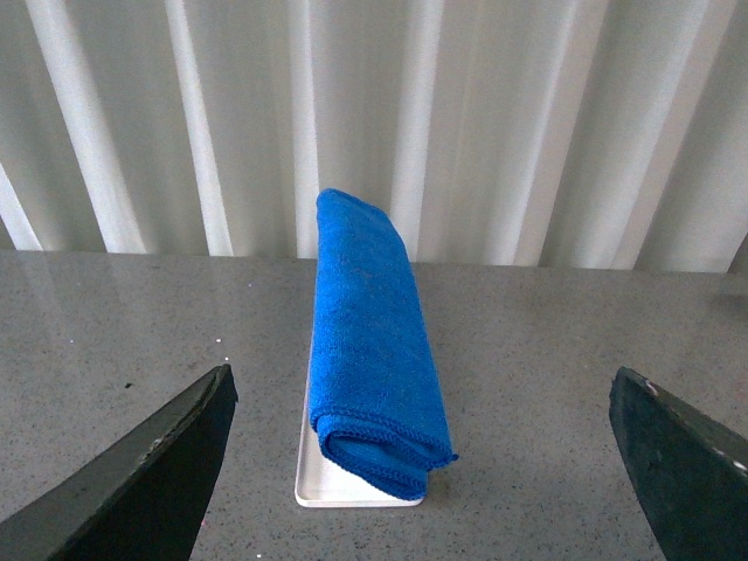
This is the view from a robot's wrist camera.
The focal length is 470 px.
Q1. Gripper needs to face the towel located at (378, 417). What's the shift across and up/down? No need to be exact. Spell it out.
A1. Left: one centimetre, down: thirteen centimetres.

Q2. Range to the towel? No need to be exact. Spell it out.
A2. Twenty-seven centimetres.

